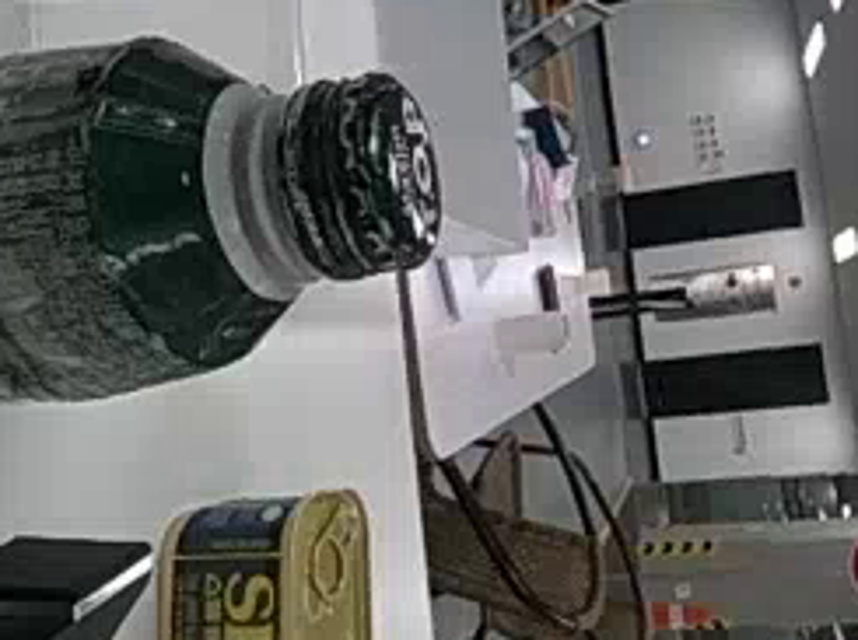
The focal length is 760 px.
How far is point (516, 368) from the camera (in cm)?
117.6
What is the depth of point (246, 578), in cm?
24.3
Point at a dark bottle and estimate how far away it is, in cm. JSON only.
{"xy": [124, 197], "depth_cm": 13.0}
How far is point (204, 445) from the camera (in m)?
0.287
